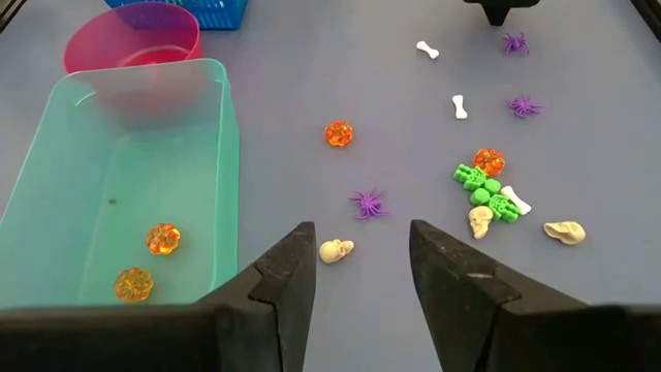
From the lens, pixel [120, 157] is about 294 millimetres away.
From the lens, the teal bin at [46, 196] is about 222 millimetres away.
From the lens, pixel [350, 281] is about 235 millimetres away.
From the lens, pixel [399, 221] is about 255 millimetres away.
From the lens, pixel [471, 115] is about 304 millimetres away.
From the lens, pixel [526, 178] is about 270 millimetres away.
